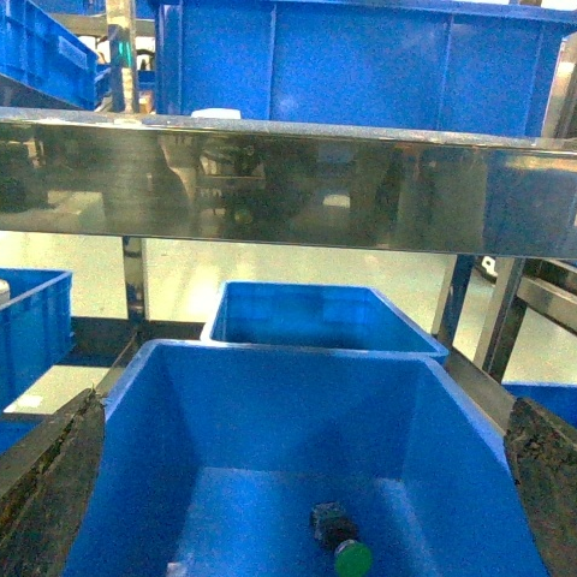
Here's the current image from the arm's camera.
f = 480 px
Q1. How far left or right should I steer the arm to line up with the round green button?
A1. Right by 0.079 meters.

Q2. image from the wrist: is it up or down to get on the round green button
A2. Down.

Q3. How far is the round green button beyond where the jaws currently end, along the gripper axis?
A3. 0.196 meters.

